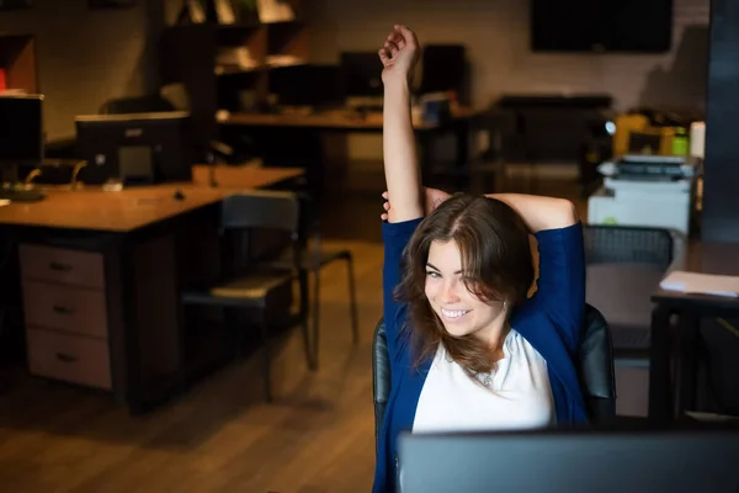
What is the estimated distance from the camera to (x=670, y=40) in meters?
9.77

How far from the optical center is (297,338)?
5.23m

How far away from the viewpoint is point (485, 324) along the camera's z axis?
173cm

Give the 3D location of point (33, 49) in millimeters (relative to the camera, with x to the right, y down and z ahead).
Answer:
(-1788, -1046, 5555)

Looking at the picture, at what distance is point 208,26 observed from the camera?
24.8 feet

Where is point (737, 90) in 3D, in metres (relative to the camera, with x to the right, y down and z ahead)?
(1.27, -0.54, 3.60)

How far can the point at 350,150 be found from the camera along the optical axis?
35.9ft

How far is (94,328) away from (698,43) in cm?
728

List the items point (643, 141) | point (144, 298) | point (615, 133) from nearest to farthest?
point (144, 298) < point (643, 141) < point (615, 133)

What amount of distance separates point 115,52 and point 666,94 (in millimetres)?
5362

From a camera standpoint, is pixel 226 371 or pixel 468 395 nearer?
pixel 468 395

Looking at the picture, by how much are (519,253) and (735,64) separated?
2.25 meters

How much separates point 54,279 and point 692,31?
728 centimetres

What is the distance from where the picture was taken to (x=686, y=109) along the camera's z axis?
986 cm

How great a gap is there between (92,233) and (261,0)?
16.7 feet

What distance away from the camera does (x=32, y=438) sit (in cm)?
400

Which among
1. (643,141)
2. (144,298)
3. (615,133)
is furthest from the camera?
(615,133)

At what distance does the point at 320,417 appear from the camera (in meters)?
4.20

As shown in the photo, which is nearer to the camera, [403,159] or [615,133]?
[403,159]

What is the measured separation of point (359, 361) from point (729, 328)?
1.82 meters

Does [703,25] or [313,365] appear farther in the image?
[703,25]

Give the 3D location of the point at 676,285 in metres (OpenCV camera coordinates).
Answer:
(0.89, 0.11, 3.03)

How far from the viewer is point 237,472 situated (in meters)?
3.68
